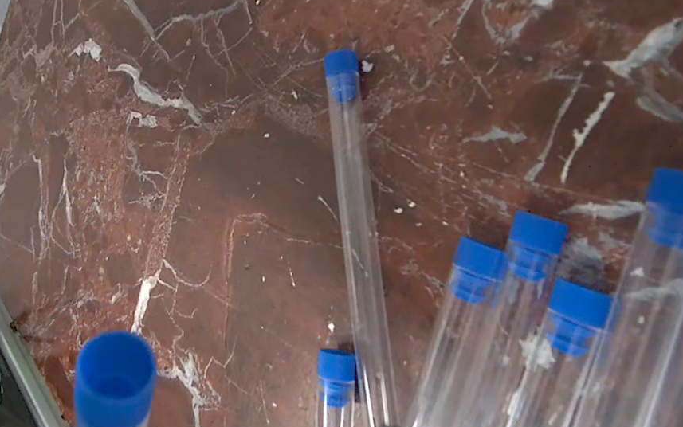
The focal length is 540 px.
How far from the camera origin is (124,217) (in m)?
0.352

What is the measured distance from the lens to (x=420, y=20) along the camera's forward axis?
24.8 cm

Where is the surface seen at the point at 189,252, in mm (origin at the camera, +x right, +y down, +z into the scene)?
(-91, 22, 313)

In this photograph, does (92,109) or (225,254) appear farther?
(92,109)

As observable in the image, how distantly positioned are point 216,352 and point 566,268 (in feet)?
0.566

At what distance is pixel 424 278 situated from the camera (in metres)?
0.239

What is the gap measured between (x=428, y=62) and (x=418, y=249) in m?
0.075

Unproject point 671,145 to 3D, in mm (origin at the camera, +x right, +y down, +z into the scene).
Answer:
(98, -22, 200)

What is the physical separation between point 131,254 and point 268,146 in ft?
0.424

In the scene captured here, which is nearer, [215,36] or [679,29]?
[679,29]

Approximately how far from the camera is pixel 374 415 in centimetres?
24.1

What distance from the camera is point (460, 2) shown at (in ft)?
0.782

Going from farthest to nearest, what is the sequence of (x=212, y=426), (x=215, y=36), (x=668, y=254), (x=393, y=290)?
(x=215, y=36), (x=212, y=426), (x=393, y=290), (x=668, y=254)

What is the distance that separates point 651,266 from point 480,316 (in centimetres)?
5.4

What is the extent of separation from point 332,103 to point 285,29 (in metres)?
0.061

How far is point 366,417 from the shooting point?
0.798 feet

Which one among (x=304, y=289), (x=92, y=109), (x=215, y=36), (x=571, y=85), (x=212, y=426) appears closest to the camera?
(x=571, y=85)

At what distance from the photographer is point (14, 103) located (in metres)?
0.476

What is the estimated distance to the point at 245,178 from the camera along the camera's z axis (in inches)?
11.63

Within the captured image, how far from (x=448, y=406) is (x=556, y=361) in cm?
4.2

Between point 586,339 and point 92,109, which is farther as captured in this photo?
point 92,109

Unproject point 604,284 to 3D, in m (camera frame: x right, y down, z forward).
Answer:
(0.080, 0.019, 0.207)

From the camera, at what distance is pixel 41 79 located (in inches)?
17.54
